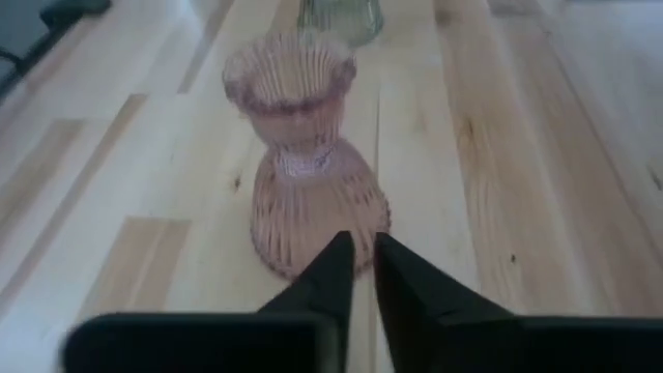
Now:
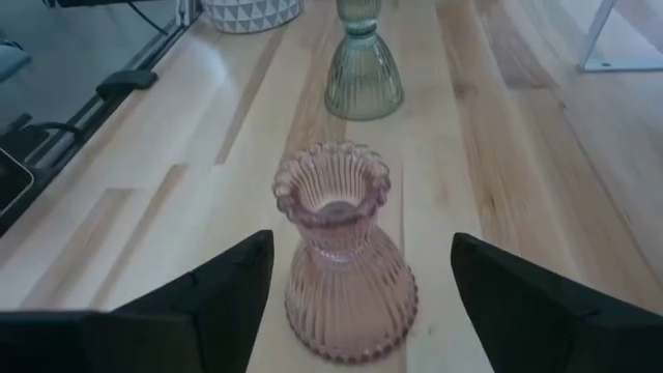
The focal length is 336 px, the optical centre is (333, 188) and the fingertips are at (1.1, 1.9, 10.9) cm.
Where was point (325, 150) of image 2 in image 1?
[285, 38]
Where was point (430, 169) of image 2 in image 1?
[408, 98]
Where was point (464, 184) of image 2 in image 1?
[443, 113]
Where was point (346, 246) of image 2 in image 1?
[308, 147]
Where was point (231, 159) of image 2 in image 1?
[196, 88]
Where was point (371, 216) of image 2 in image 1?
[333, 104]
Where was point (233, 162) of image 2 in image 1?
[198, 91]
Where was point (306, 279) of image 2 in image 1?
[269, 202]
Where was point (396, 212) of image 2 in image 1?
[371, 140]
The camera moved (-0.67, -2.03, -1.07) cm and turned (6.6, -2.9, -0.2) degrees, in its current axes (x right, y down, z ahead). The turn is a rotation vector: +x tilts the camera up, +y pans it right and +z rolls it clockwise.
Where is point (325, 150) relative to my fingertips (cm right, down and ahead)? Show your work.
Same point in image 1: (285, 38)
Lens distortion: small
Corrected for the turn = (285, 38) rotated by (-6.6, 2.9, 0.2) degrees = (304, 83)
Shift in y = 83 - 150 = -67 px
Pixels from centre = 83 - 188 = -105 px
Depth = (focal length * move down - pixels from centre * move ahead) / shift = (336 * (-2.03) - (-105) * (-1.07)) / (-67) = (-682.08 - 112.35) / (-67) = -794.43 / (-67) = 11.9 cm
Right of the camera = (x - centre x) * depth / focal length = (325 - 333) * 11.9 / 336 = -0.3 cm
Down from the camera = (y - centre y) * depth / focal length = (150 - 188) * 11.9 / 336 = -1.3 cm
From the fingertips = (right, down, depth) - fingertips = (-0.3, -1.3, 11.9) - (1.1, 1.9, 10.9) = (-1.4, -3.2, 1.0) cm
Between the fingers? no
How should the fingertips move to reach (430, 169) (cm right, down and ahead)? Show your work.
Same point in image 1: (408, 98)
Lens distortion: small
Corrected for the turn = (408, 98) rotated by (-6.6, 2.9, 0.2) degrees = (424, 138)
Shift in y = 138 - 169 = -31 px
Pixels from centre = 138 - 188 = -50 px
Depth = (focal length * move down - pixels from centre * move ahead) / shift = (336 * (-2.03) - (-50) * (-1.07)) / (-31) = (-682.08 - 53.5) / (-31) = -735.58 / (-31) = 23.7 cm
Right of the camera = (x - centre x) * depth / focal length = (430 - 333) * 23.7 / 336 = 6.8 cm
Down from the camera = (y - centre y) * depth / focal length = (169 - 188) * 23.7 / 336 = -1.3 cm
From the fingertips = (right, down, depth) - fingertips = (6.8, -1.3, 23.7) - (1.1, 1.9, 10.9) = (5.7, -3.2, 12.8) cm
Between the fingers? no
